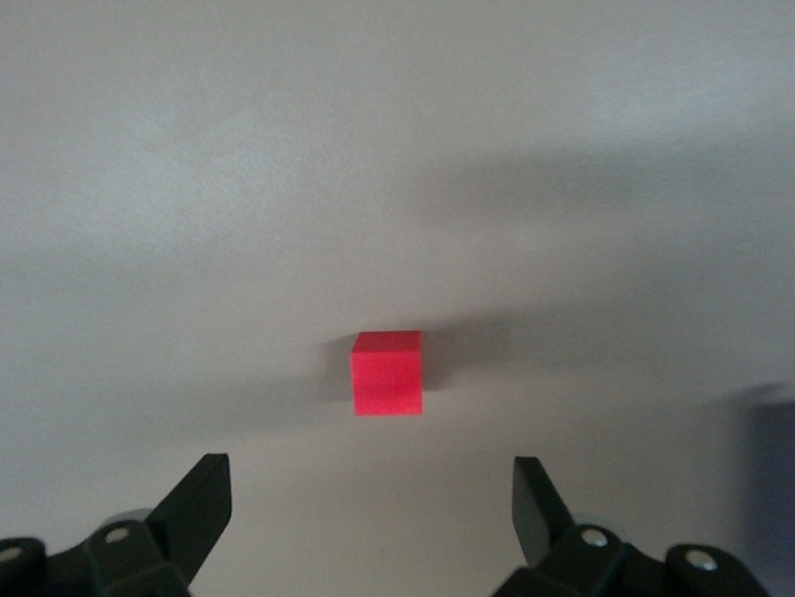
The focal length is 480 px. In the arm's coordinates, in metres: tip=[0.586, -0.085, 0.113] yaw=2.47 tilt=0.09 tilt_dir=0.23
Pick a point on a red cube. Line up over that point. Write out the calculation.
Red cube: pixel (385, 357)
Spot straight below the gripper: (387, 409)
Gap right in the image ≈ 0.000 m
Gap up in the image ≈ 0.026 m
Image right, in the arm's axes = (cos(yaw), sin(yaw)) = (cos(2.47), sin(2.47)) = (-0.783, 0.622)
Image up, in the arm's axes = (-sin(yaw), cos(yaw)) = (-0.622, -0.783)
Move = gap right · image right + gap up · image up = 0.000 · (-0.783, 0.622) + 0.026 · (-0.622, -0.783) = (-0.016, -0.020) m
Goal = tip + move = (0.586, -0.085) + (-0.016, -0.020) = (0.570, -0.105) m
Length of the move = √((-0.016)² + (-0.020)²) = 0.026 m
Already lined up (within 0.02 m)? 0.026 ≥ 0.02, so no
